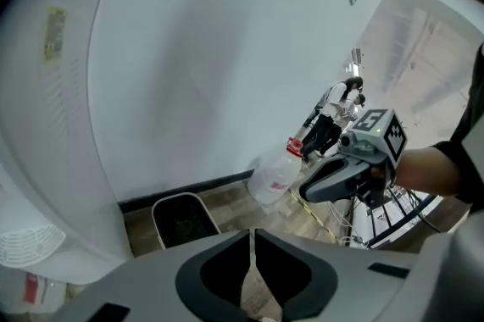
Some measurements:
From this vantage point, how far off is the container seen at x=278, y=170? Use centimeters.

78.9 cm.

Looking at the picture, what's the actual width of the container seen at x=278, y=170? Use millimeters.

256 mm.

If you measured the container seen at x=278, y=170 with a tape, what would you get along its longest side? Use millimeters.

515 mm.

